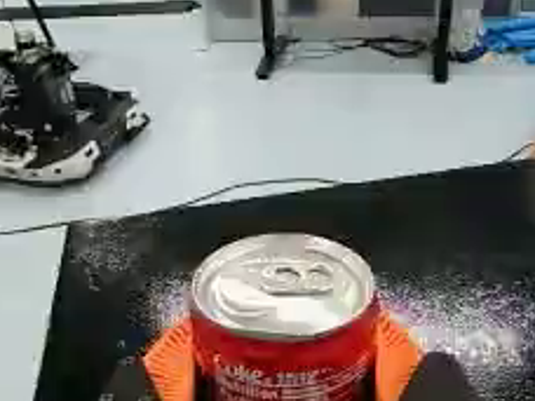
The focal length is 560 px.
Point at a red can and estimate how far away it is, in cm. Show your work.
Position in the image: (282, 303)
Edges: (212, 398), (362, 398)
Size in pixels = 362 - 212 = 150 px
Actual size ~ 4.6 cm
Distance from the camera = focal length * actual size / size in pixels = 560 * 4.6 / 150 = 17.2 cm
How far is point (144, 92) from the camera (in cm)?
275.4
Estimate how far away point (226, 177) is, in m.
2.09
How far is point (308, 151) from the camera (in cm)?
223.3
